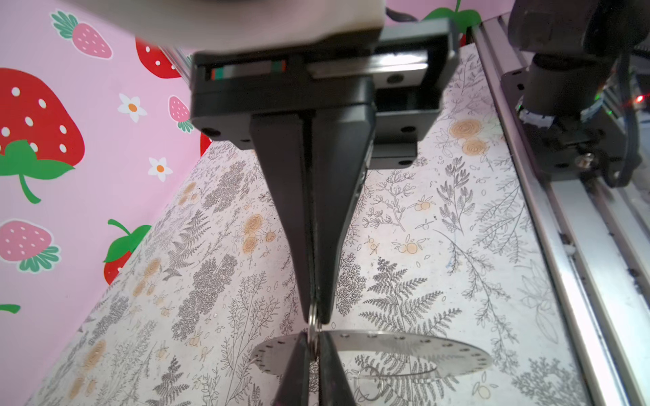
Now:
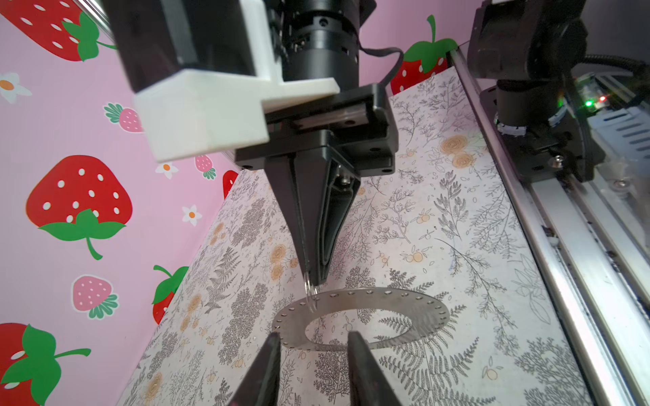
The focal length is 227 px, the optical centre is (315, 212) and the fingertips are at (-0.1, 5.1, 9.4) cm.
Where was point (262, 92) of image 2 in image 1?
out of view
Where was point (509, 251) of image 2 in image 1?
[517, 255]
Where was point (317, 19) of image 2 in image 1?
out of view
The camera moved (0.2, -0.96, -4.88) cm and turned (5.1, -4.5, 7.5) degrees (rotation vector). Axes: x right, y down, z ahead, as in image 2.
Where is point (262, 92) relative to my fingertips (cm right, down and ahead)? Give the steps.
Same point in image 1: out of view, so can't triangulate
Depth by eye ~ 8.0 cm
Right of the camera ~ -1.9 cm
Down from the camera ~ -4.0 cm
From the fingertips = (right, down, depth) - fingertips = (-1.9, -4.0, 8.0) - (-0.1, 5.1, 9.4) = (-1.8, -9.1, -1.4) cm
Would closing now pinch that exact spot? no
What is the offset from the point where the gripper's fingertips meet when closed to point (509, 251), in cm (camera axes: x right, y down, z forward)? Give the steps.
Same point in image 1: (517, 255)
Lens distortion: small
With the camera's turn undone = (517, 255) rotated by (-5.1, 4.5, -7.5) degrees = (561, 250)
Shift in x = 561 - 509 = 52 px
Pixels from centre = 561 - 315 = 246 px
Depth = (focal length * move right - pixels from centre * move ahead) / shift = (227 * 0.2 - 246 * (-4.88)) / 52 = (45.4 - (-1200.48)) / 52 = 1245.88 / 52 = 24.0 cm
Right of the camera ~ 20.6 cm
Down from the camera ~ 3.8 cm
From the fingertips = (right, down, depth) - fingertips = (20.6, 3.8, 24.0) - (-0.1, 5.1, 9.4) = (20.7, -1.3, 14.6) cm
Would closing now pinch that exact spot? no
